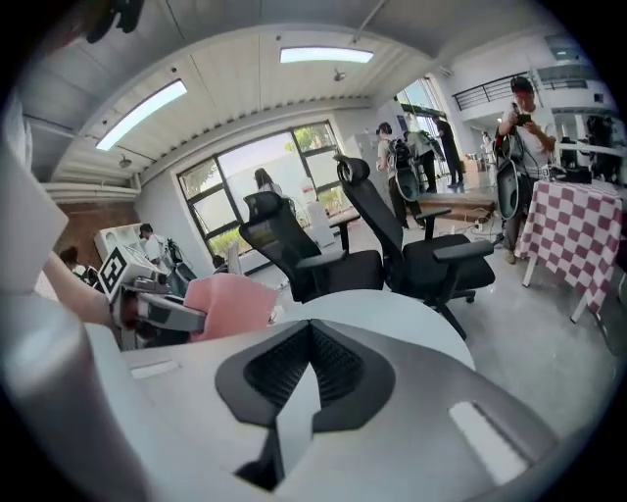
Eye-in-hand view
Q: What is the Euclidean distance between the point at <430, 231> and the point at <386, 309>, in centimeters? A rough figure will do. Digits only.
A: 89
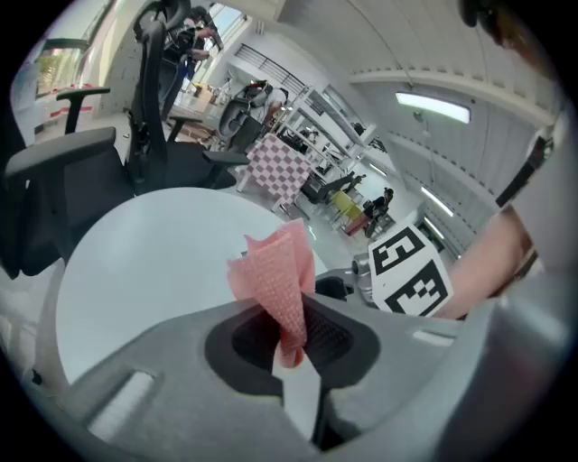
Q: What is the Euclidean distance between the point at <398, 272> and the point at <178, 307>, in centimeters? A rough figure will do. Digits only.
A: 22
